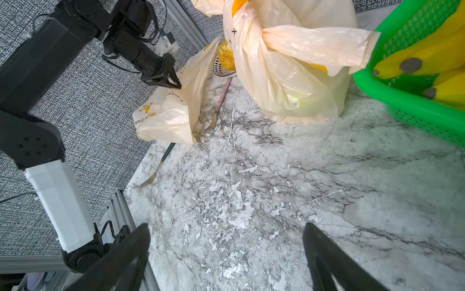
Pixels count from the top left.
[request] In a 180-degree rotated copy of this photo, is the gripper to the right of the yellow banana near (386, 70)? Answer in JSON.
[reply] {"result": "yes"}
[request] If you push the yellow banana sideways from its right side, as seen from the camera, does it move away from the gripper or toward the gripper? Answer in JSON.
[reply] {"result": "toward the gripper"}
[request] Gust hitting the green basket near (419, 16) on its centre-facing side: would it move left or right in the photo? Answer in JSON.
[reply] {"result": "right"}
